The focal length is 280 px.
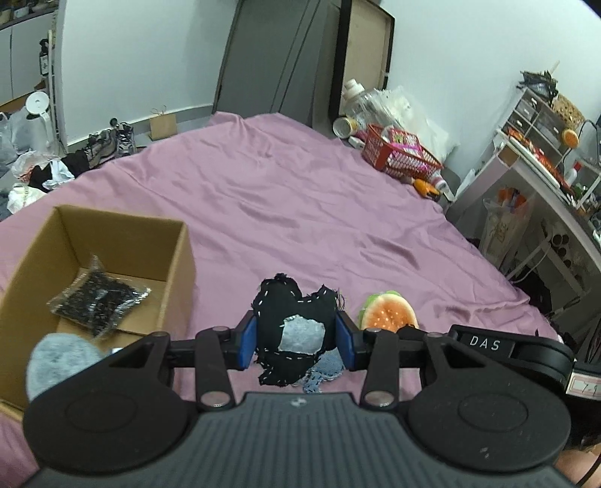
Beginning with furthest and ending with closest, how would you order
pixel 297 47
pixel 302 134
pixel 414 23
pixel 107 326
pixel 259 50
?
pixel 259 50 > pixel 297 47 > pixel 414 23 > pixel 302 134 > pixel 107 326

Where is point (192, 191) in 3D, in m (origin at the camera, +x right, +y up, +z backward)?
(-0.156, 0.087, -0.387)

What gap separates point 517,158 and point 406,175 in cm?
28.6

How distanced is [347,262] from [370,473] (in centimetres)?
34.6

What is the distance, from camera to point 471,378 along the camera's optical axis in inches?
2.35

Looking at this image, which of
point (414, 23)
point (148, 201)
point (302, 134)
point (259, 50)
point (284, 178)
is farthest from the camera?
point (259, 50)

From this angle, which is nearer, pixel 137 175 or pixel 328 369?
pixel 328 369

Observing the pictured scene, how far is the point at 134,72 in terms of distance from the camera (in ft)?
3.097

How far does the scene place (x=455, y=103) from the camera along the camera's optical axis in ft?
2.556

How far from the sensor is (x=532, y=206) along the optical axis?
0.635m

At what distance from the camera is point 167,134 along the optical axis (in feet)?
4.080

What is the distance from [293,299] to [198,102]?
1.642 m

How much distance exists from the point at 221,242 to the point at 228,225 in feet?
0.110

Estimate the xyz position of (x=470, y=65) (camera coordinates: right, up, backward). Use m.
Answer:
(0.593, 0.636, -0.670)

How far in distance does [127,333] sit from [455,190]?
979 millimetres

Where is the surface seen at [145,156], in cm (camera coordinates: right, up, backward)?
(-25.9, 15.8, -40.5)

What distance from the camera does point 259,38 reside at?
1.101 metres

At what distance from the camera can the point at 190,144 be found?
460 millimetres

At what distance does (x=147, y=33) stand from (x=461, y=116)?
1.358 m

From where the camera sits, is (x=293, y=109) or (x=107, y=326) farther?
(x=293, y=109)

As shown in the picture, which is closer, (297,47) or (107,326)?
(107,326)

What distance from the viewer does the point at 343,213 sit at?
44.9 centimetres

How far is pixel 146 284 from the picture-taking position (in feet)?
0.893
